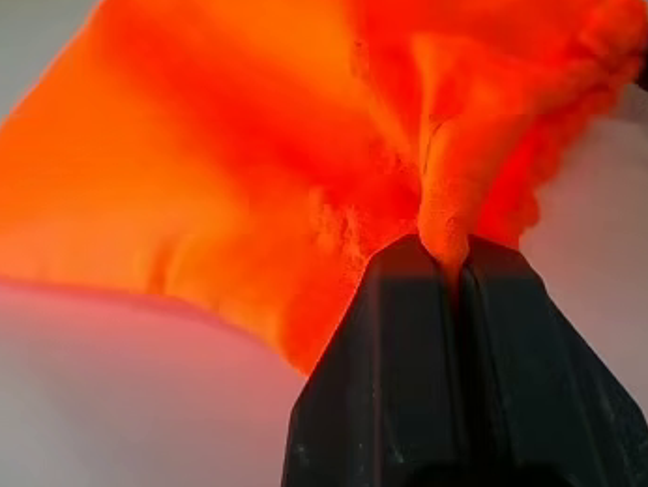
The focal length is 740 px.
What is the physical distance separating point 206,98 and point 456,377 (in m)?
0.119

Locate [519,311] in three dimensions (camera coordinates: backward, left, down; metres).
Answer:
(-0.073, -0.019, 0.007)

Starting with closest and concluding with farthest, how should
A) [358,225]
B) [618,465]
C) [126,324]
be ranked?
1. [618,465]
2. [358,225]
3. [126,324]

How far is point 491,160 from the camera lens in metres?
0.097

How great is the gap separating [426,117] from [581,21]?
6.0 cm

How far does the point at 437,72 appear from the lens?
127 mm

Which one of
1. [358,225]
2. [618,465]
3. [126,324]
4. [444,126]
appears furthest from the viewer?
[126,324]

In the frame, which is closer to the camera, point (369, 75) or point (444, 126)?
point (444, 126)

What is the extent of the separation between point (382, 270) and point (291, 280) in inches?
2.45

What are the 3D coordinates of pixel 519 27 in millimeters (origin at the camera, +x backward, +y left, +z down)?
(-153, -41, -46)

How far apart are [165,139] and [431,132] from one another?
0.084m

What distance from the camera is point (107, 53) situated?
0.624 ft

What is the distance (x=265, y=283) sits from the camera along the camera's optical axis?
144mm

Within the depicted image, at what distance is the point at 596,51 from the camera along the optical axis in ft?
0.496

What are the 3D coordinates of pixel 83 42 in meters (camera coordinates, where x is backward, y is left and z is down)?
(-0.196, 0.063, -0.053)

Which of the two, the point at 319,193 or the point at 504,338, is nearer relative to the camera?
the point at 504,338

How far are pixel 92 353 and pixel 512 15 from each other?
119mm

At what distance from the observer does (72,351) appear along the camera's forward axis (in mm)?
176

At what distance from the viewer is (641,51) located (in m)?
0.158

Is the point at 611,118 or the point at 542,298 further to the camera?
the point at 611,118

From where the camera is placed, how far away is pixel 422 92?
0.422ft

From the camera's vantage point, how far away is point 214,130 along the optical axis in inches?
6.51

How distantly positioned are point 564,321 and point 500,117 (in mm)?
47
